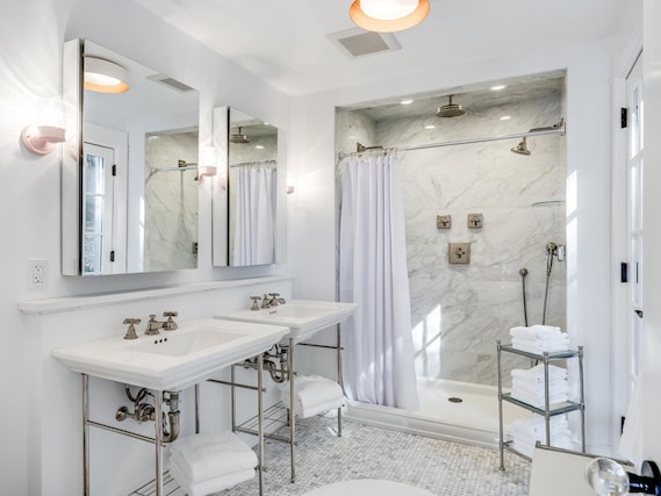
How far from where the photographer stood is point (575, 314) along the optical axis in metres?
2.46

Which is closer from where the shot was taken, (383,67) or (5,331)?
(5,331)

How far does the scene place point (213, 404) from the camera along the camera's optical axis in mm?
2444

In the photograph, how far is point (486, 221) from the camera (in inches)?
142

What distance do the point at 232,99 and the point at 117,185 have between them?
1086 mm

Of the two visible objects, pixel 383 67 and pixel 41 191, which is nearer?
pixel 41 191

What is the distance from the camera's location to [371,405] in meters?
3.04

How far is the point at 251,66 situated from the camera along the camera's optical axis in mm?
2810

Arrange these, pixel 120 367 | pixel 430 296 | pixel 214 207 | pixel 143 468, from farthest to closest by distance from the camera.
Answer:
1. pixel 430 296
2. pixel 214 207
3. pixel 143 468
4. pixel 120 367

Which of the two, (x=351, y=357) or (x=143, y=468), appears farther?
(x=351, y=357)

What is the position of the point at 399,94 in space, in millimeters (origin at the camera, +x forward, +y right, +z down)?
(3004, 493, -1103)

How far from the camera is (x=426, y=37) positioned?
96.0 inches

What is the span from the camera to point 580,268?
246cm

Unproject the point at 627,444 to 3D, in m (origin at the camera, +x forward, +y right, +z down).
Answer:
(1.32, 0.94, 0.62)

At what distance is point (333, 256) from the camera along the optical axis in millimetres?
3232

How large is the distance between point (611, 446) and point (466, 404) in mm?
1073

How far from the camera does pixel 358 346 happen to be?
314 cm

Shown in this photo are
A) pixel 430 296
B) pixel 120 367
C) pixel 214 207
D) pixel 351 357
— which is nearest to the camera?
pixel 120 367

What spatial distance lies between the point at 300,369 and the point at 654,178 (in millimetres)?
2979

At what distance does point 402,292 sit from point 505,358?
123cm

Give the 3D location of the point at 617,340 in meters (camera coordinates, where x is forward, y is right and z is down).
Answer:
(2.29, 1.58, 0.51)

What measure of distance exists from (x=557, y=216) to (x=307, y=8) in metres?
2.49

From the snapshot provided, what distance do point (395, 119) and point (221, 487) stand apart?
10.8 ft
